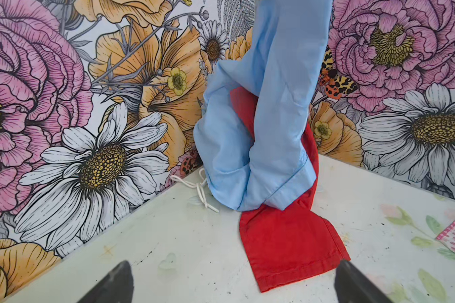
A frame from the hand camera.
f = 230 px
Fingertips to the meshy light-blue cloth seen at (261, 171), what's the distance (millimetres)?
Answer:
~386 mm
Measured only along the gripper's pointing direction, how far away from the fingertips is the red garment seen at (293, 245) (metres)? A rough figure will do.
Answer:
~0.25 m
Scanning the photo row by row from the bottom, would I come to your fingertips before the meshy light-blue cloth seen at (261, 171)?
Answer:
Yes
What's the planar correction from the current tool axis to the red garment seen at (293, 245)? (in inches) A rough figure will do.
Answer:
Right 5 in, down 11 in
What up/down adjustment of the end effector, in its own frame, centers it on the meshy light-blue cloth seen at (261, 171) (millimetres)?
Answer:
Down 169 mm
